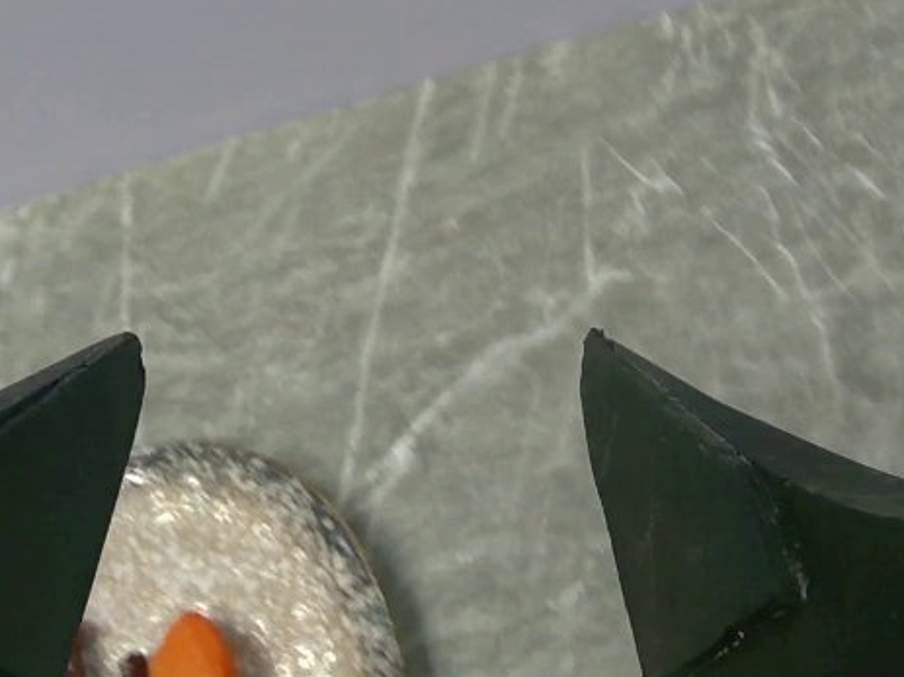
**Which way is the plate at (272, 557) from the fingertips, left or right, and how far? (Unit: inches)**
left: 1.9 in

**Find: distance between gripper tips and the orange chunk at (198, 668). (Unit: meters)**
0.242 m

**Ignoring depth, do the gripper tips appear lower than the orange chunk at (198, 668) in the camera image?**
no

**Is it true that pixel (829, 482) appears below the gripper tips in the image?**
yes

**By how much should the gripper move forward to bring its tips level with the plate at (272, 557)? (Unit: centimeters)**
4.2 cm

